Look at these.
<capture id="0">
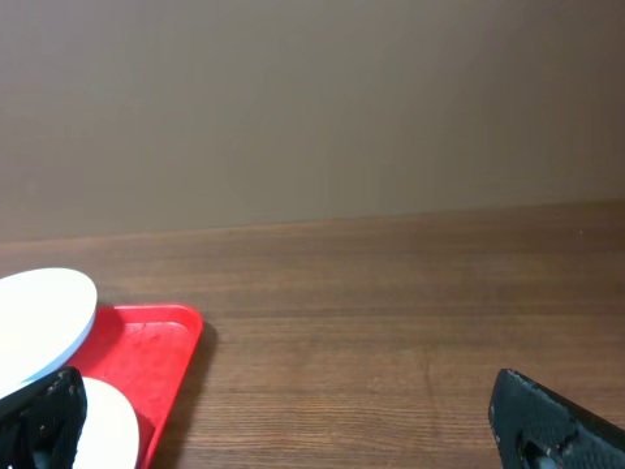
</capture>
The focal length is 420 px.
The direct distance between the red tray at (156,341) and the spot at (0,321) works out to 18.6 cm.
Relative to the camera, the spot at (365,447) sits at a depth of 28.4 cm.
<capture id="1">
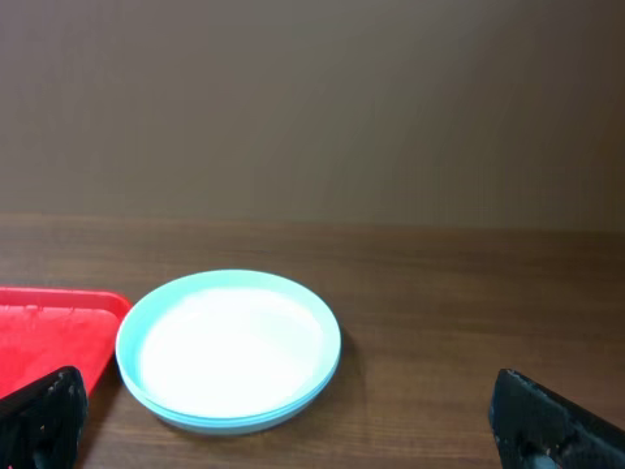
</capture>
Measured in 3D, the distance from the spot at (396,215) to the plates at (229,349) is 36.0 cm.
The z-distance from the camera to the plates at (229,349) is 35.7 cm.
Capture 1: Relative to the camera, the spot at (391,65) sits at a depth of 54.3 cm.
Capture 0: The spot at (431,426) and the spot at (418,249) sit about 25.6 cm from each other.
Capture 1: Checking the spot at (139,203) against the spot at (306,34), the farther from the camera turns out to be the spot at (139,203).
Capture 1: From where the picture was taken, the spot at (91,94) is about 54.2 cm away.
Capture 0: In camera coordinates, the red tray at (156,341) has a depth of 39.4 cm.
